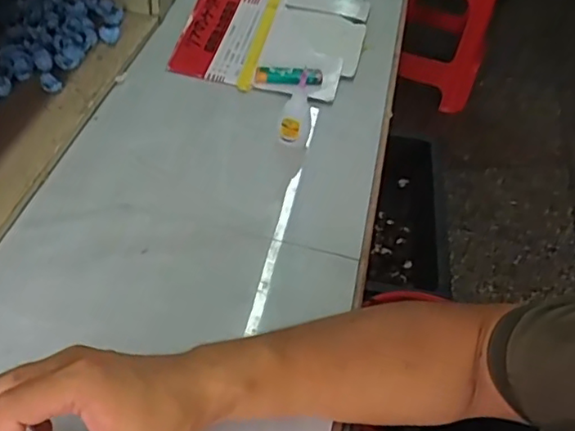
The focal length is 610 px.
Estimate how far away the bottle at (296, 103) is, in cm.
63.9
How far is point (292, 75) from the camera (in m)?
0.72
